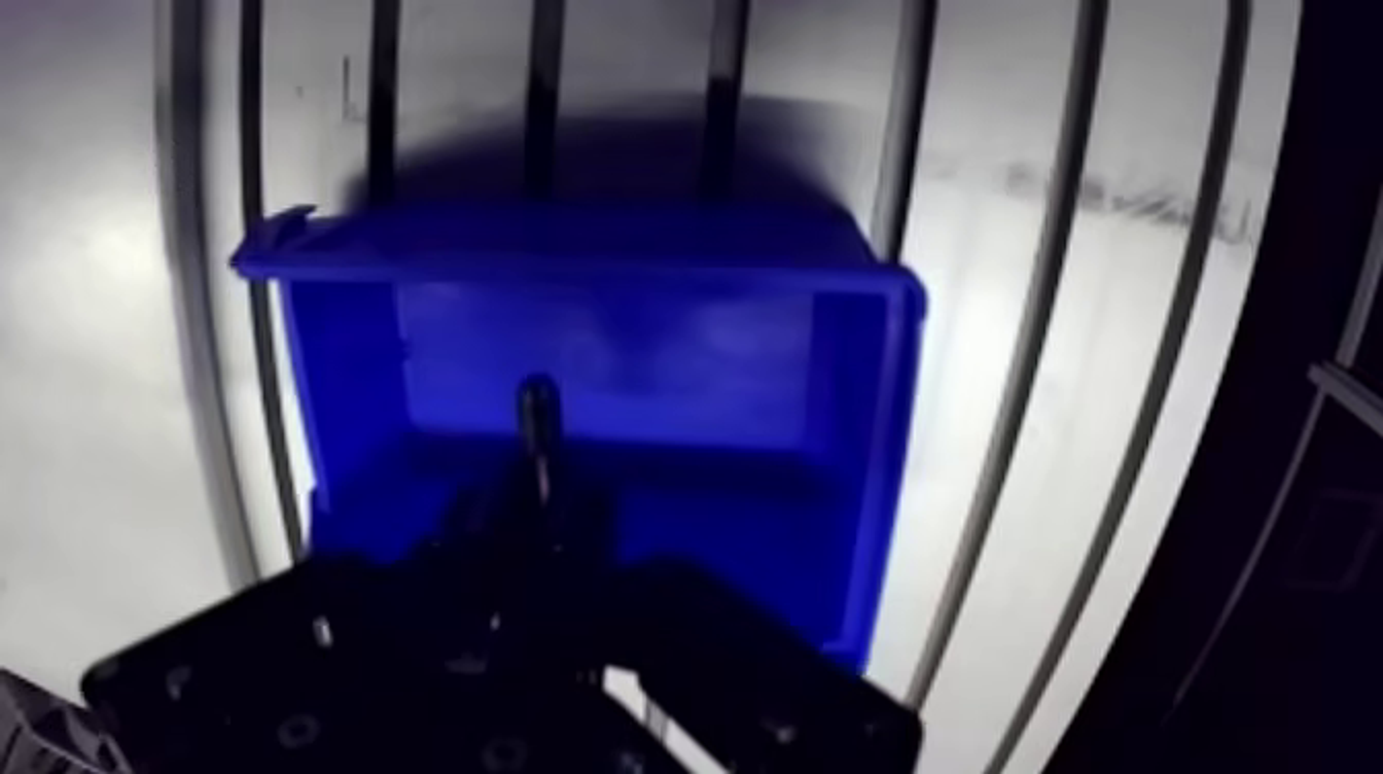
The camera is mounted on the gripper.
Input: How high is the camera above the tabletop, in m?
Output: 0.214 metres.
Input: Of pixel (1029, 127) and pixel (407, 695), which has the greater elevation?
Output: Pixel (407, 695).
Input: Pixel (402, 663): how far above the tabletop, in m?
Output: 0.143 metres.
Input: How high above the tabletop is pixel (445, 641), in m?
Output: 0.136 metres.
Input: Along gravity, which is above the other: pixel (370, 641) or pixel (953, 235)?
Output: Pixel (370, 641).
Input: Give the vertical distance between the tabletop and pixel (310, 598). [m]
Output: 0.125 metres.
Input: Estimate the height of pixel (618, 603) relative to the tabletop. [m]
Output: 0.113 metres.
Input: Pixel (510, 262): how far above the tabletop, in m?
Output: 0.064 metres.
